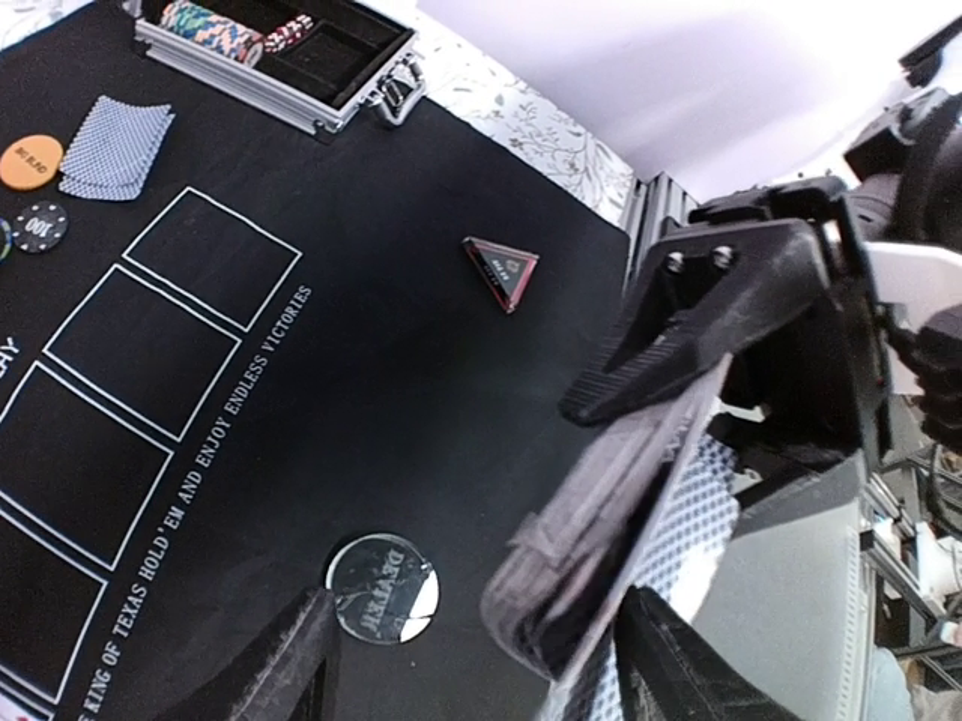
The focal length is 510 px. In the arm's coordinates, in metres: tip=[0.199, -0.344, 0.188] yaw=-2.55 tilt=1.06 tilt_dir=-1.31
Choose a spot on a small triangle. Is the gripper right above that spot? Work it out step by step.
Small triangle: pixel (505, 269)
Going straight down, the gripper lands at: (478, 613)
Error right in the image: about 0.122 m
Error up in the image: about 0.257 m
Image right, in the arm's axes = (cos(yaw), sin(yaw)) = (cos(-2.55), sin(-2.55)) = (-0.830, -0.558)
Image up, in the arm's axes = (-sin(yaw), cos(yaw)) = (0.558, -0.830)
Move = error right * image right + error up * image up = 0.122 * (-0.830, -0.558) + 0.257 * (0.558, -0.830) = (0.042, -0.281) m
New position = tip + move = (0.199, -0.344) + (0.042, -0.281) = (0.241, -0.625) m
Length of the move = sqrt(0.042^2 + (-0.281)^2) = 0.284 m
Lined up (within 0.02 m)? 0.284 >= 0.02, so no
